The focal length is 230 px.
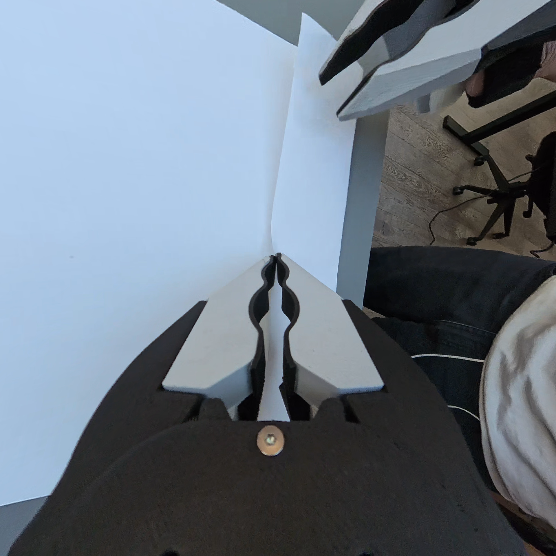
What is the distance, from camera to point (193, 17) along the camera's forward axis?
13.9 centimetres

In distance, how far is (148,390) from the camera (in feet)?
0.210

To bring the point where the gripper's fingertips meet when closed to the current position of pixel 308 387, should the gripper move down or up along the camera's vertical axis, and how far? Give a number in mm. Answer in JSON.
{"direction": "down", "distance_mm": 47}

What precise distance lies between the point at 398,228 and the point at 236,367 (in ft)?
5.287

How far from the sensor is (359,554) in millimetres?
37

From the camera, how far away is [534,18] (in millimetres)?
95

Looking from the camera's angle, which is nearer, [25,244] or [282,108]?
[25,244]

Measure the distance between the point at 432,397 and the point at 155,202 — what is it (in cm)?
14.8

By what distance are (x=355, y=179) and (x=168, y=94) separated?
141mm

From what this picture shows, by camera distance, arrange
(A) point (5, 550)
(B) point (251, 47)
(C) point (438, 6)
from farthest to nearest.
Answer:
(B) point (251, 47), (C) point (438, 6), (A) point (5, 550)

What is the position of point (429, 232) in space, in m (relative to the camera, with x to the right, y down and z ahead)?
(1.021, -0.308, 1.578)

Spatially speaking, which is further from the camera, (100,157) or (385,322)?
(385,322)

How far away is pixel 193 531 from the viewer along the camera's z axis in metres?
0.039

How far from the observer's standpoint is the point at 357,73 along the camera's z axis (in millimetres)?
191

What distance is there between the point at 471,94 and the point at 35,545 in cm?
25.9

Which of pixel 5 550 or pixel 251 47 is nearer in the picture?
pixel 5 550

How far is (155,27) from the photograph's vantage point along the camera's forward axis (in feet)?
0.429

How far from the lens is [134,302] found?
0.411 feet

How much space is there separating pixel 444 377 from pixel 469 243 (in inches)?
74.11

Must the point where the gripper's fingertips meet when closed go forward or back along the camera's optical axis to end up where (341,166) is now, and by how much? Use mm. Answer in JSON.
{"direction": "forward", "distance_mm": 32}

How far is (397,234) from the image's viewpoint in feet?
4.760

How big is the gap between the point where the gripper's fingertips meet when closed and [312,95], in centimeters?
12.5

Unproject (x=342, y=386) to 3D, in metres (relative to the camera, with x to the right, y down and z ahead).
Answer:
(0.018, 0.030, 0.064)

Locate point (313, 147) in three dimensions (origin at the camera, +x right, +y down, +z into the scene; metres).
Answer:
(0.027, -0.098, 0.174)

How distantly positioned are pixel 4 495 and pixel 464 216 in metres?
2.312

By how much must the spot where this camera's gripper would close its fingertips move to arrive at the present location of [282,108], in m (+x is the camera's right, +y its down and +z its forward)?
(0.004, -0.104, 0.011)

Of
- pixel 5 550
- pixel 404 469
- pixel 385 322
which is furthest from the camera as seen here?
pixel 385 322
